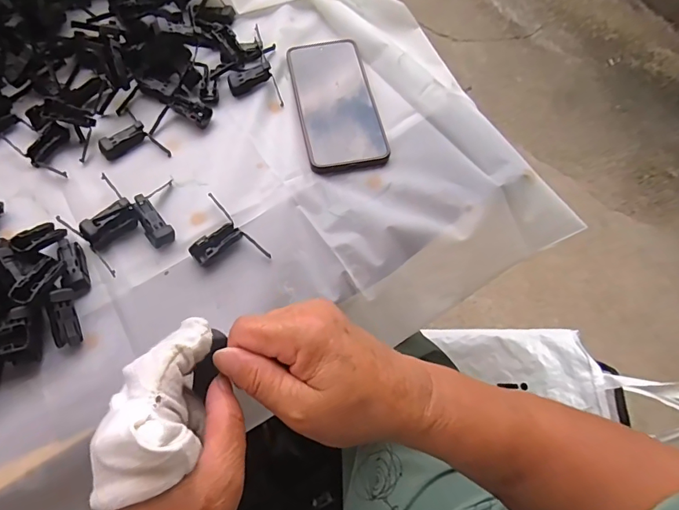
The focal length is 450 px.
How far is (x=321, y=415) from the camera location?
23.2cm

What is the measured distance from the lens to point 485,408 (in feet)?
0.870

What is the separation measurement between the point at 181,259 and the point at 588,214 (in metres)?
1.013

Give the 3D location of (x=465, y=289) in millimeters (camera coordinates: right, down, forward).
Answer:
(108, 31, 417)

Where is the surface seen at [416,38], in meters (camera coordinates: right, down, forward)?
(0.090, -0.261, 0.560)

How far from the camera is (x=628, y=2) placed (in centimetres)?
147.4

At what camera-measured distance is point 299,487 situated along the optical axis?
49.3 cm

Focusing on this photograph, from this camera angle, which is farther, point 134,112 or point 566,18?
point 566,18

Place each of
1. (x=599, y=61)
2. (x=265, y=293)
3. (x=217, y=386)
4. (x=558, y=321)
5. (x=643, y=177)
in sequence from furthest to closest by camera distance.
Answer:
(x=599, y=61) > (x=643, y=177) > (x=558, y=321) > (x=265, y=293) > (x=217, y=386)

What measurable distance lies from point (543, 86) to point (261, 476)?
1242 mm

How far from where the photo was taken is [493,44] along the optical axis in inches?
53.04

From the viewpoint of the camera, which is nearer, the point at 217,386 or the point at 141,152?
the point at 217,386

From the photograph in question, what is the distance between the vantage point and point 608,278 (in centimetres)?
103.7

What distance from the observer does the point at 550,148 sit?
1205 mm

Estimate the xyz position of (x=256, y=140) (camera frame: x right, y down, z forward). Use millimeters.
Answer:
(-85, -115, 444)

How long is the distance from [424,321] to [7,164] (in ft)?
1.404

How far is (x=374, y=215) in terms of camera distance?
41.3 cm

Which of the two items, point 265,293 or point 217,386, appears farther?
point 265,293

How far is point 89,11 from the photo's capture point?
0.503 m

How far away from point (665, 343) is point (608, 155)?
0.457 meters

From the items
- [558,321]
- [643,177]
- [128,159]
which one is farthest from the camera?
[643,177]

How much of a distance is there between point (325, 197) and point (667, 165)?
1131mm

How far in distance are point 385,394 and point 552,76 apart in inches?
52.48
